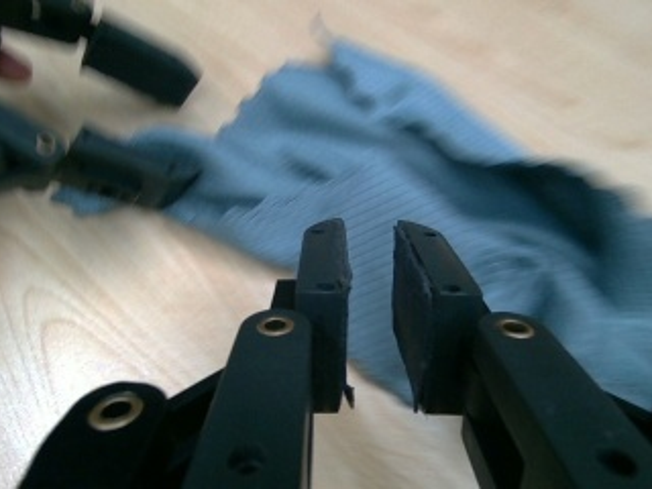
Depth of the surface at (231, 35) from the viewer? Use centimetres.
22.1
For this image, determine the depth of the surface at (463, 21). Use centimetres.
23.1
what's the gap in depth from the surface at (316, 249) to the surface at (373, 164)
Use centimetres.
7.1
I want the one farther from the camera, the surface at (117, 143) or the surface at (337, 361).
surface at (117, 143)
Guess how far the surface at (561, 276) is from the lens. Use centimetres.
13.7
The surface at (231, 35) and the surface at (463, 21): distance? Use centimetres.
12.1
